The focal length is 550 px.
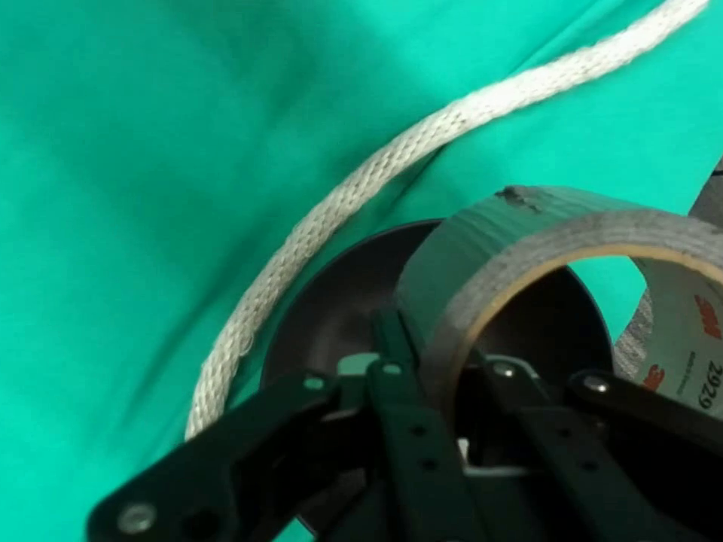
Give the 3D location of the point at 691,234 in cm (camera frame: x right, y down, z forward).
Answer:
(7.2, -0.8, 12.7)

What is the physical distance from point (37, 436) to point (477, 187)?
10.34 inches

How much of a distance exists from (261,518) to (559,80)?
278 mm

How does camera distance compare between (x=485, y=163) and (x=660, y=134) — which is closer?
(x=485, y=163)

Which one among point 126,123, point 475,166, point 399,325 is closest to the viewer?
point 399,325

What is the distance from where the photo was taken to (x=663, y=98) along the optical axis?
33.3cm

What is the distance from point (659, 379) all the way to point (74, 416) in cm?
25.7

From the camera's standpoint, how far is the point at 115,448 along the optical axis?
275 millimetres

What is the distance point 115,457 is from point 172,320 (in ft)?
0.253

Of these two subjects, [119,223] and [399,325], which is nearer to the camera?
[399,325]

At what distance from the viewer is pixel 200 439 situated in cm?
9.9

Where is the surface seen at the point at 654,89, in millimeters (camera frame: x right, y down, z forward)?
(166, -104, 331)

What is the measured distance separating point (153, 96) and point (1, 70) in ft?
0.228

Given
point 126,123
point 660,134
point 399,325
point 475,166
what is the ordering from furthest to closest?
point 660,134
point 475,166
point 126,123
point 399,325

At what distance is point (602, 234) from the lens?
0.126 metres

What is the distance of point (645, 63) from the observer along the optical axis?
1.074 ft

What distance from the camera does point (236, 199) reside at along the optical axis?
0.909 ft

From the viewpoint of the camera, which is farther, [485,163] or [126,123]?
[485,163]

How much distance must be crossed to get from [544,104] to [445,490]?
274 mm

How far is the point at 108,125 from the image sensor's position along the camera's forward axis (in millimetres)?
260

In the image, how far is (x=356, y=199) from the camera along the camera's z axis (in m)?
0.278

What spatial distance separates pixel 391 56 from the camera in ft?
0.947

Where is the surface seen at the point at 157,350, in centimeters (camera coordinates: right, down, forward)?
(-10.4, 4.1, 27.5)
